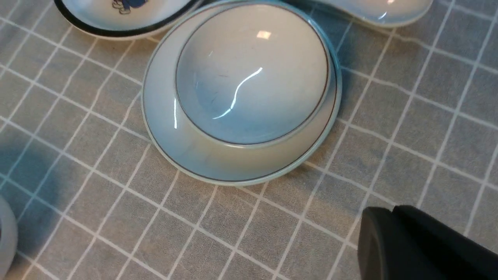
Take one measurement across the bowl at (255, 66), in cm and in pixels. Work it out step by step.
Real size ≈ 12.6 cm
Edges: (178, 60), (327, 89)
Size in the image = √((327 − 178)² + (89 − 60)²) = 152 px
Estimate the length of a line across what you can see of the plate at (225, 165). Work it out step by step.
Real size ≈ 18.0 cm
Edges: (142, 93), (341, 93)
Size in the image = 341 − 142 = 199 px
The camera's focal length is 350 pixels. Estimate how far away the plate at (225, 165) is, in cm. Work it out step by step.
Distance from the camera = focal length × real size / size in the image = 350 × 18.0 / 199 = 31.7 cm
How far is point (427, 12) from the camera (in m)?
0.333
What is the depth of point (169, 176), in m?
0.323
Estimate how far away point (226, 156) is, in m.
0.312
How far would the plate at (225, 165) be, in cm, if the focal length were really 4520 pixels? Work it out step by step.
Distance from the camera = focal length × real size / size in the image = 4520 × 18.0 / 199 = 408.8 cm
